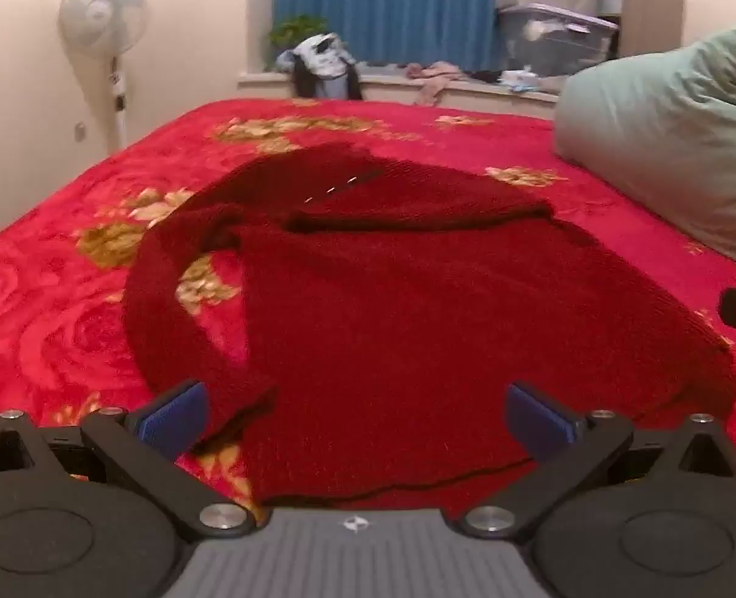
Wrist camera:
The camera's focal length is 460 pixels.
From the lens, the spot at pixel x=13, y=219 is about 136.9 cm away.
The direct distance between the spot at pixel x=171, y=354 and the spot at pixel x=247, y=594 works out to 31.2 cm.
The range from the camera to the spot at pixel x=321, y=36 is 190.2 cm.
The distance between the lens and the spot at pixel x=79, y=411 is 29.0 cm.
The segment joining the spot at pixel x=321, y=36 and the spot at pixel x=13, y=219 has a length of 160.7 cm.
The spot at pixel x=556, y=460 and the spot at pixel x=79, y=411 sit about 33.7 cm from each other.
